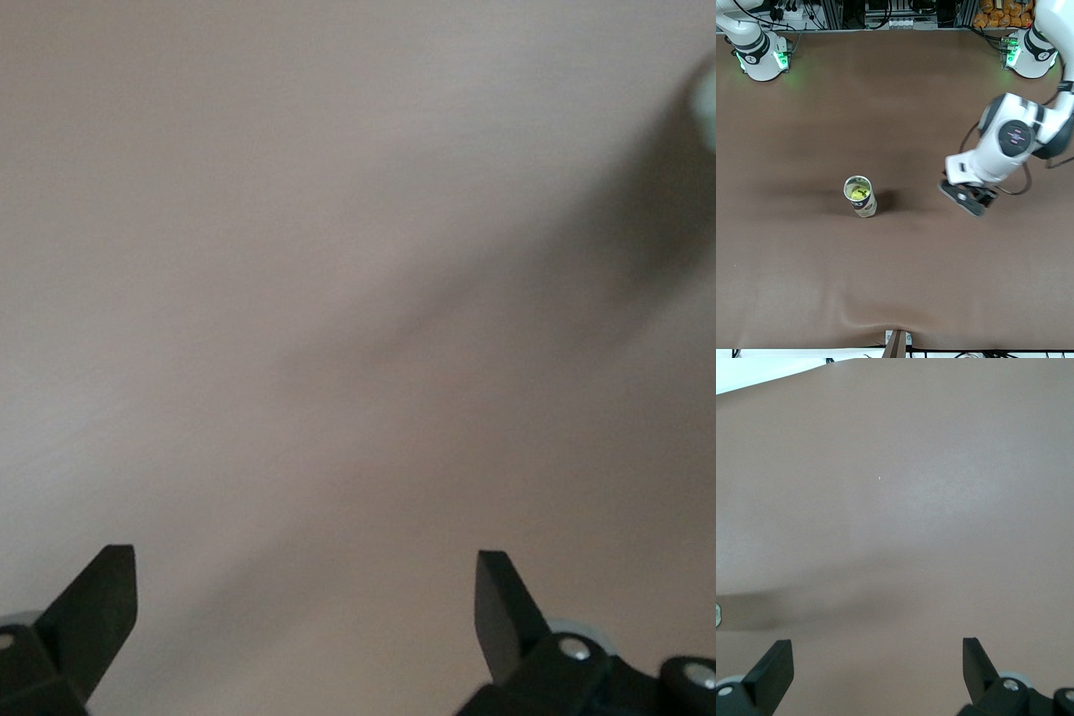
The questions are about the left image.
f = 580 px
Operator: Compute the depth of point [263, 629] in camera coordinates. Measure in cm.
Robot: 32 cm
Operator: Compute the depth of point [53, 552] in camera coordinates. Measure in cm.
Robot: 31 cm
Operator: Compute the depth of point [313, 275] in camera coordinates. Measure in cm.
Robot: 31 cm
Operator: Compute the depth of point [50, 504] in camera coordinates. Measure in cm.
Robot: 30 cm
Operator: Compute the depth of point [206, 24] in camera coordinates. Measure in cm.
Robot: 29 cm
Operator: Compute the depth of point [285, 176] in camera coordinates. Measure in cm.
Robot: 30 cm
